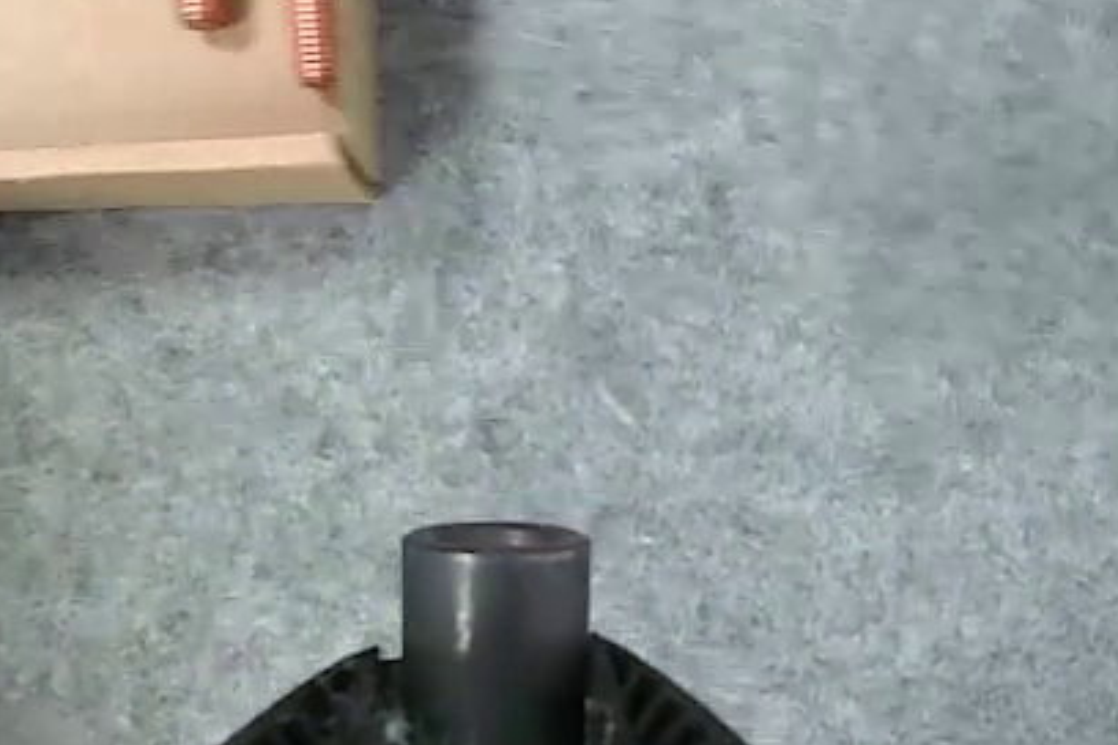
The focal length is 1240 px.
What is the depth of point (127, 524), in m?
0.264
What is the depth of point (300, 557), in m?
0.263
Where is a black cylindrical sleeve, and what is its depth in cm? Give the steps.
Position in the image: (494, 658)
Opposite edges: (395, 714), (585, 714)
Apparent size = 585 - 395 = 190 px
Real size ≈ 1.9 cm
Depth = focal length · real size / apparent size = 1240 · 1.9 / 190 = 12.4 cm
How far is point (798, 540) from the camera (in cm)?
25.8
